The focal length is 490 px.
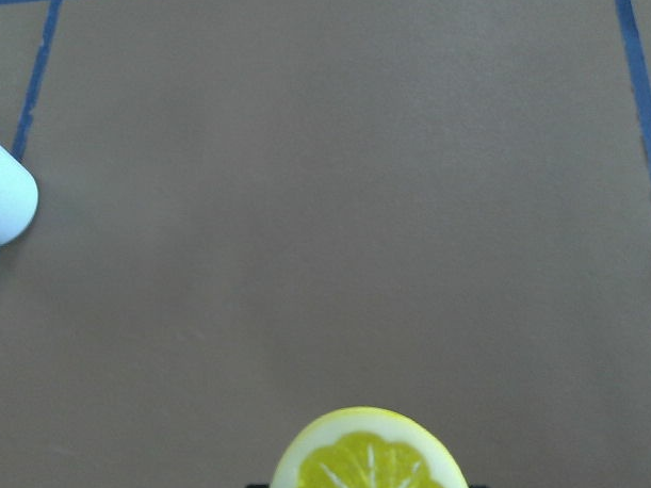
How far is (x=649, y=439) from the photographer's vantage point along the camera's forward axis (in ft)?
0.765

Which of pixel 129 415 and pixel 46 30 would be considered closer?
pixel 129 415

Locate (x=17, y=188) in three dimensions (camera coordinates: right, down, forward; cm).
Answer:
(-18.2, -3.3, 29.1)

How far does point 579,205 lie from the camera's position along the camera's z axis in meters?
0.271

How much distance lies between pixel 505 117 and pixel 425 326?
0.440 ft

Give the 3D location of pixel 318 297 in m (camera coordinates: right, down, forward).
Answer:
(-0.004, 0.030, 0.275)

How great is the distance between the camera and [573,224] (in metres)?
0.269

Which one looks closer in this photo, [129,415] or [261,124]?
[129,415]

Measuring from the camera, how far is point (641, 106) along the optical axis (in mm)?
284

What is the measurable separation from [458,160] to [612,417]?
0.155m

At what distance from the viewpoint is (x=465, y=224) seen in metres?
0.277

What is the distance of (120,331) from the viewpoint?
0.930ft

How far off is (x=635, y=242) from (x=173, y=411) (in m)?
0.263

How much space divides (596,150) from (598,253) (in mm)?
61

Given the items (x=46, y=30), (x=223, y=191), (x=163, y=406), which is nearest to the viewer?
(x=163, y=406)

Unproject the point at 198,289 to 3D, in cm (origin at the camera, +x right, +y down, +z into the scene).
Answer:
(-7.3, 2.6, 28.5)

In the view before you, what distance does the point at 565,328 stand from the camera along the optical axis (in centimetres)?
25.3

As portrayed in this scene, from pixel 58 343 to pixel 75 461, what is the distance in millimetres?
66

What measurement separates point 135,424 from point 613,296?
26.1 cm

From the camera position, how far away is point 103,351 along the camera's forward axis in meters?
0.281

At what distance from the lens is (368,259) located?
0.912 feet

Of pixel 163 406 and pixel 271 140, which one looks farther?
pixel 271 140

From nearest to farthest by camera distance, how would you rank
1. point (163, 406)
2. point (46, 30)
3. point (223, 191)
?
point (163, 406) < point (223, 191) < point (46, 30)
